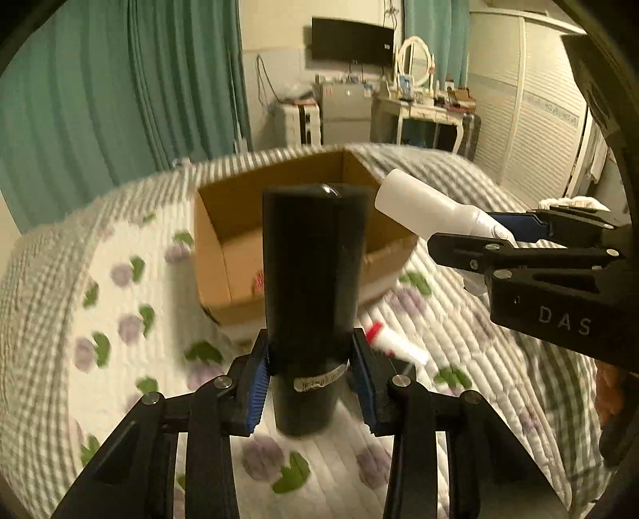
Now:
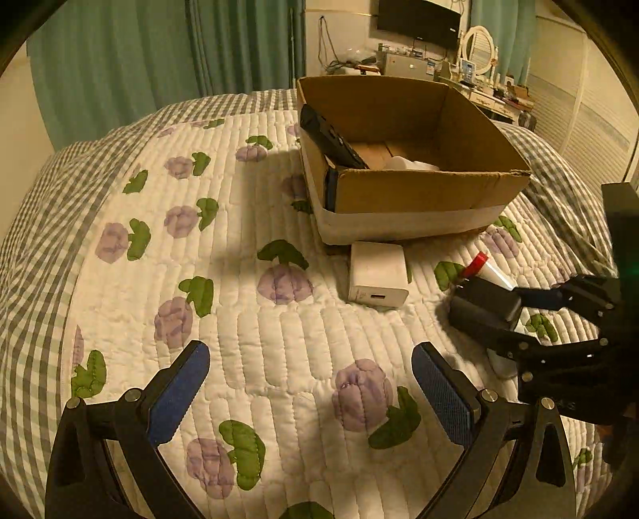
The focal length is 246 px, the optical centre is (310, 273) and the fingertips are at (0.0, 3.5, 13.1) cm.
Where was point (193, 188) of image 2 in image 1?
[134, 296]
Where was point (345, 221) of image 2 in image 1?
[236, 331]
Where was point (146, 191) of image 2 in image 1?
[100, 303]
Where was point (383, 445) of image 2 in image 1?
[282, 491]
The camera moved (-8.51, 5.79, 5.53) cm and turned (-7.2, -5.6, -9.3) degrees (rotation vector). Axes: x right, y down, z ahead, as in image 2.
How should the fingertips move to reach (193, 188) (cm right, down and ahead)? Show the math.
In image 1: (134, 296)
Lens distortion: too large to triangulate
Depth by eye: about 25.9 cm
Right of the camera: about -14.0 cm
Down from the camera: about -10.2 cm
Offset = (right, down, depth) - fingertips = (-14.0, -10.2, 25.9) - (0.0, 3.5, 13.1) = (-14.0, -13.7, 12.8) cm
Is that point where the fingertips would close? no
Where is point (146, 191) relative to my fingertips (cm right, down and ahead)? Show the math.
In image 1: (100, 303)
Lens distortion: too large to triangulate
Depth by eye: about 22.8 cm
Right of the camera: about -18.9 cm
Down from the camera: about -9.5 cm
Offset = (right, down, depth) - fingertips = (-18.9, -9.5, 22.8) - (0.0, 3.5, 13.1) = (-18.9, -13.0, 9.7) cm
Is that point where the fingertips would close? no
